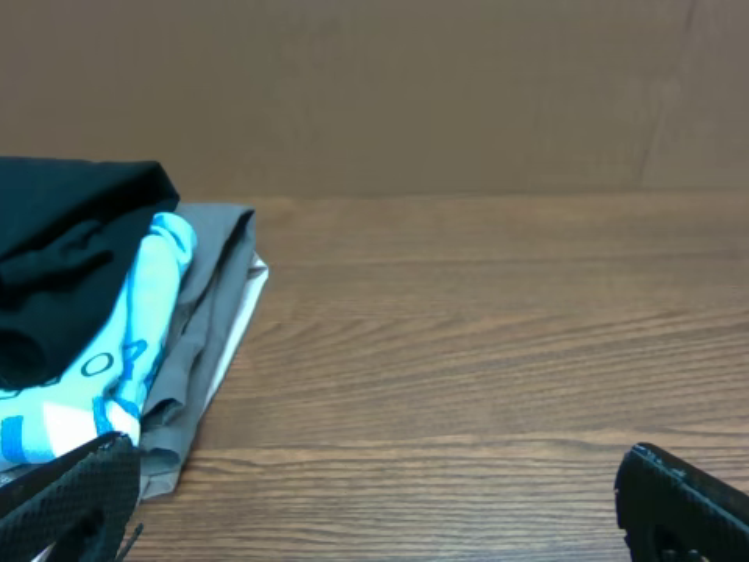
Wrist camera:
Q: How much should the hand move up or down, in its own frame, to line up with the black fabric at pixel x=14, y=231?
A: 2.2 cm down
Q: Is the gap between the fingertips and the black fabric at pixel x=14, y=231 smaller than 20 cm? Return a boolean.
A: false
